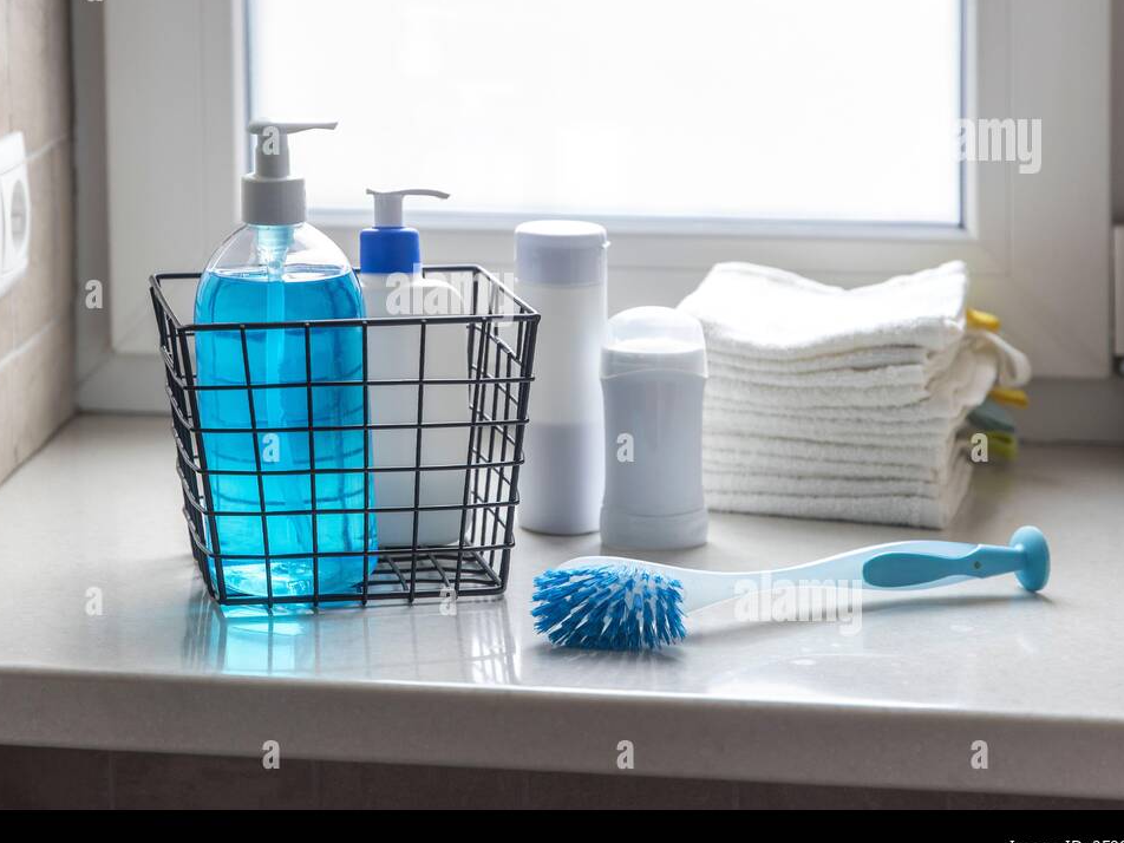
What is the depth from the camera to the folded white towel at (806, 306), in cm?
119.4
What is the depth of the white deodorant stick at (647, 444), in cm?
108.7
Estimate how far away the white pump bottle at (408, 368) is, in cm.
104.6
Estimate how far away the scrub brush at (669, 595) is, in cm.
97.3
